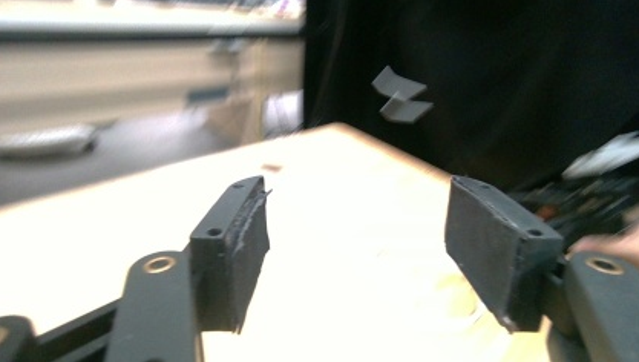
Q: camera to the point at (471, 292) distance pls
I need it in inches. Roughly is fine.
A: 15 in
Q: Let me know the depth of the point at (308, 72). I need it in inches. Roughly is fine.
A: 61 in
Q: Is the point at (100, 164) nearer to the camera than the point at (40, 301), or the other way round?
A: the point at (40, 301)
